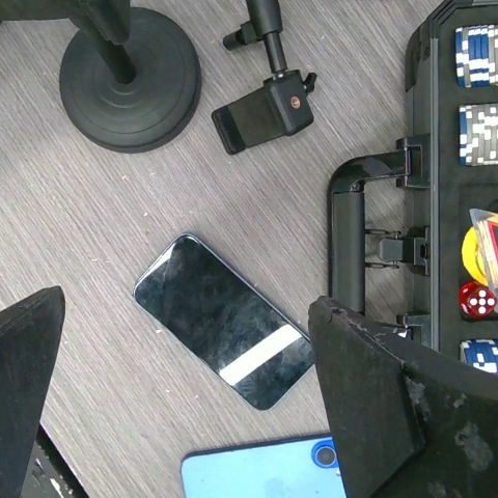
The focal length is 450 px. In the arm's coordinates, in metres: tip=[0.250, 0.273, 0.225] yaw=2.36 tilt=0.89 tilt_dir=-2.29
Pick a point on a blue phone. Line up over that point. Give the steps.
Blue phone: pixel (282, 469)
Where the gripper would land: (205, 274)
Gap right in the picture: about 0.062 m
Gap up in the picture: about -0.155 m
Picture right, in the arm's axes = (cos(yaw), sin(yaw)) = (cos(2.36), sin(2.36)) = (-0.710, 0.704)
Picture up, in the arm's axes = (-sin(yaw), cos(yaw)) = (-0.704, -0.710)
Move = gap right * picture right + gap up * picture up = 0.062 * (-0.710, 0.704) + (-0.155) * (-0.704, -0.710) = (0.065, 0.154) m
New position = tip + move = (0.250, 0.273) + (0.065, 0.154) = (0.315, 0.427) m
Length of the move = sqrt(0.065^2 + 0.154^2) = 0.167 m
Lined up before the move (within 0.02 m)? 0.167 >= 0.02, so no
